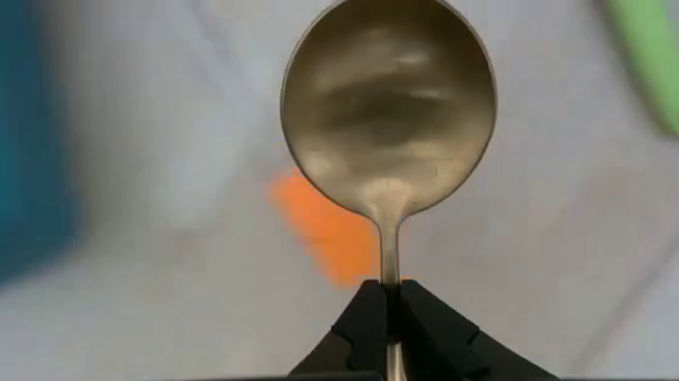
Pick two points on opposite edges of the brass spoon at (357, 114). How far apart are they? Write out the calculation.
Real size ≈ 5.4 cm
Edge pixels: (287, 72), (465, 179)
Apparent size = √((465 - 287)² + (179 - 72)²) = 208 px
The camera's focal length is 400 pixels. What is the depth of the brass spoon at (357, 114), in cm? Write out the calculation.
Depth = focal length · real size / apparent size = 400 · 5.4 / 208 = 10.4 cm
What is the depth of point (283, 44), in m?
0.19
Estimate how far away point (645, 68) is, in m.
0.18
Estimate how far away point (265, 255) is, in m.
0.20
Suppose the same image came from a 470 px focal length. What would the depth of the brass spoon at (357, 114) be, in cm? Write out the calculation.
Depth = focal length · real size / apparent size = 470 · 5.4 / 208 = 12.2 cm
